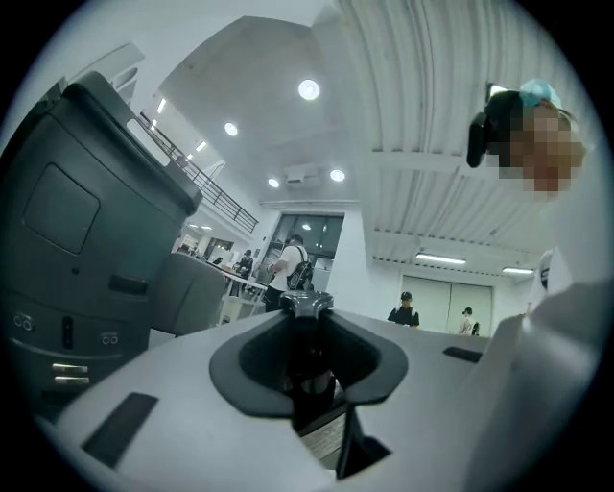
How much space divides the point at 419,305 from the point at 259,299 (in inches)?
171.75

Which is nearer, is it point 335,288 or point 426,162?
point 426,162

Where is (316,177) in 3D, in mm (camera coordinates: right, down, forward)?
(413, -2290, 4934)

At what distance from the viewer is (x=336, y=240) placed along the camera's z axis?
5.353 m

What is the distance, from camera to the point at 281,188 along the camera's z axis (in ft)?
19.550

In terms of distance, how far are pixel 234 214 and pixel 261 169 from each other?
7.031ft

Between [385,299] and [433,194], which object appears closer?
[433,194]

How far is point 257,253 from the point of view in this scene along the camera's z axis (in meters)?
6.007

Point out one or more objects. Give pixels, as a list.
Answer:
- dispenser (321, 431)

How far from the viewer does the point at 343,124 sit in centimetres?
307.9

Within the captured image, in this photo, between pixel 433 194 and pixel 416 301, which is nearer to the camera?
pixel 433 194

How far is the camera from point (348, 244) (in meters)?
4.888

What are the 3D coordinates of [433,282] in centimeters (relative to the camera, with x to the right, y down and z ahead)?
(393.1, 125.7, 347.3)

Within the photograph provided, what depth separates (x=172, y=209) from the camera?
31.1 cm

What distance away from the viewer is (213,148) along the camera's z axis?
431.3 cm

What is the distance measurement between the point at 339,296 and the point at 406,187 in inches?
141.71

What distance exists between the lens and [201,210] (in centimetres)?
438.3

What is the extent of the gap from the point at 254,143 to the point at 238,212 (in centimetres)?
278.9
